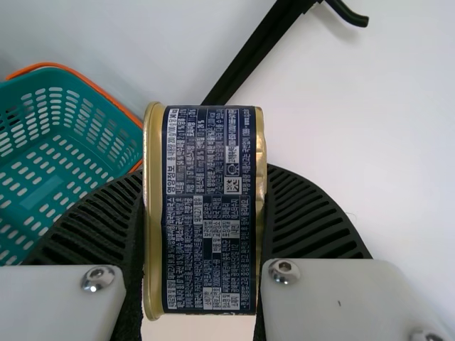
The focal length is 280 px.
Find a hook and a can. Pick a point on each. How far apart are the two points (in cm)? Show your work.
Hook: at (359, 20), depth ≈ 39.3 cm
Can: at (206, 163), depth ≈ 10.5 cm
Offset across the image ≈ 28.6 cm
Depth offset = 39.3 − 10.5 = 28.8 cm
Total distance = √(offset across the image² + depth offset²) = √(28.6² + 28.8²) = 40.6 cm
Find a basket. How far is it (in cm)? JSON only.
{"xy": [70, 138], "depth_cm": 70.1}
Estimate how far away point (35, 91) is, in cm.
54.9
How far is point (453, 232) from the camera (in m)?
0.58
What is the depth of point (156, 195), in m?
0.10
